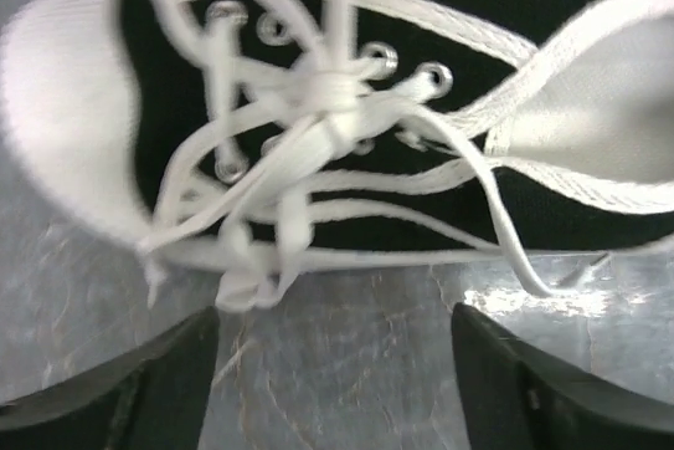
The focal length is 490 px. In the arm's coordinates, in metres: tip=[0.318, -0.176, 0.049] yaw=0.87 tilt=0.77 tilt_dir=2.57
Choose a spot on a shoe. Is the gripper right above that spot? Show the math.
Shoe: pixel (513, 113)
Where the gripper would land: (348, 293)
Gap right in the image ≈ 0.047 m
Gap up in the image ≈ 0.056 m
Image right, in the arm's axes = (cos(yaw), sin(yaw)) = (cos(0.87), sin(0.87)) = (0.645, 0.764)
Image up, in the arm's axes = (-sin(yaw), cos(yaw)) = (-0.764, 0.645)
Move = gap right · image right + gap up · image up = 0.047 · (0.645, 0.764) + 0.056 · (-0.764, 0.645) = (-0.012, 0.072) m
Target = tip + move = (0.318, -0.176) + (-0.012, 0.072) = (0.306, -0.104) m
Distance to move = √((-0.012)² + 0.072²) = 0.073 m
Lined up (within 0.02 m)? 0.073 ≥ 0.02, so no
